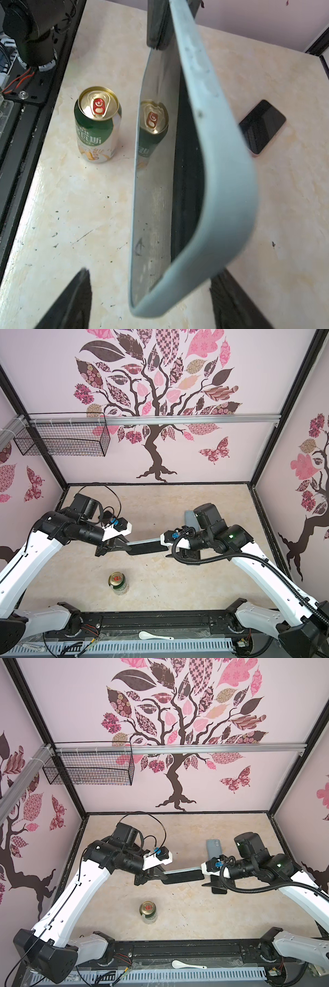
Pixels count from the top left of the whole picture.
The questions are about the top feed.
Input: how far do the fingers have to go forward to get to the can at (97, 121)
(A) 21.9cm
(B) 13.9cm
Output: A
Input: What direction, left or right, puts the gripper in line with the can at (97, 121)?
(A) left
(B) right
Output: A
